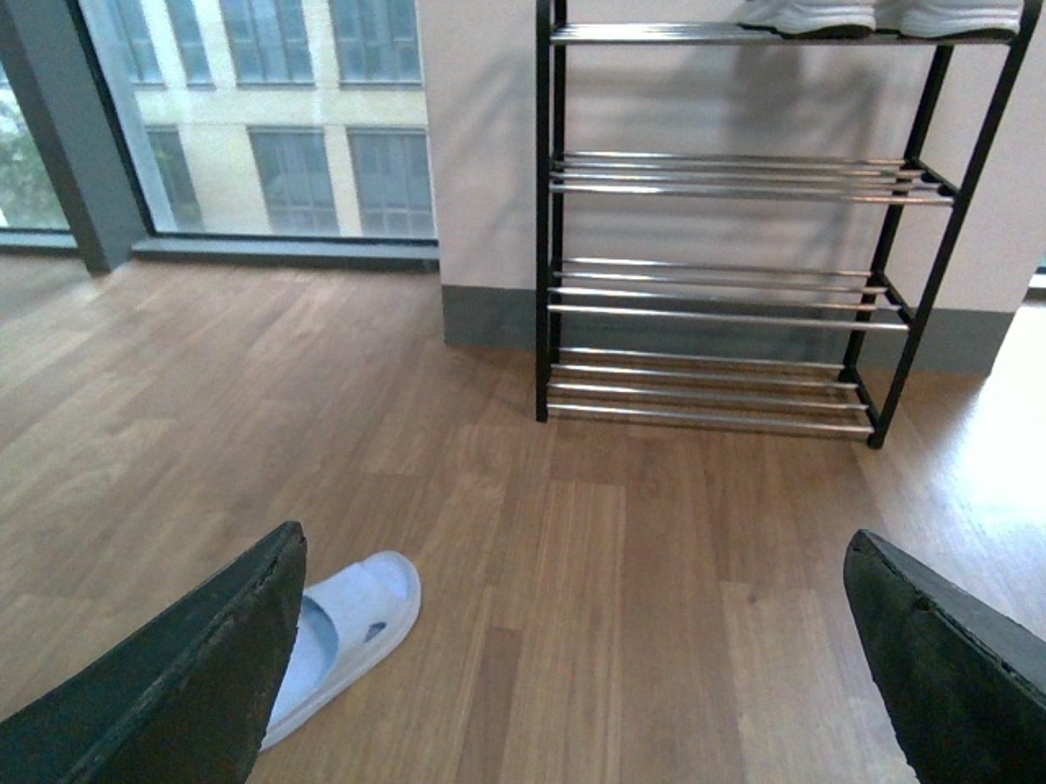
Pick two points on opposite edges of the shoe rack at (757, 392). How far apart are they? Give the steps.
Actual size: about 49.0 cm
Opposite edges: (536, 223), (961, 223)
Size in the image = 961 - 536 = 425 px
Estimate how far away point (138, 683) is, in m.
0.065
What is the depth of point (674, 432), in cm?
96.8
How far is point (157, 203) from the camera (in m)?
1.656
